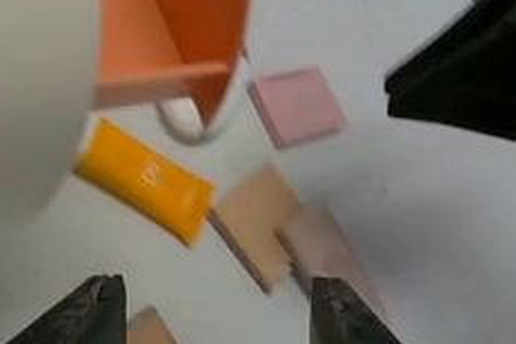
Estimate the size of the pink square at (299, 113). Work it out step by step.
Real span ≈ 5.4 cm
Opposite edges: (287, 72), (307, 140)
Span in pixels = sqrt((307 - 287)^2 + (140 - 72)^2) = 71 px
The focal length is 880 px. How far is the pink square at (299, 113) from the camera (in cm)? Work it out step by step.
Distance = focal length * real span / span in pixels = 880 * 5.4 / 71 = 66.9 cm
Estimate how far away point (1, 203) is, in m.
0.302
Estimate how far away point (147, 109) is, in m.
0.565
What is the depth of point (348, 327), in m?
0.114
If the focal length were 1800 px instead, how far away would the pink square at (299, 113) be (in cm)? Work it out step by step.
Distance = focal length * real span / span in pixels = 1800 * 5.4 / 71 = 136.9 cm
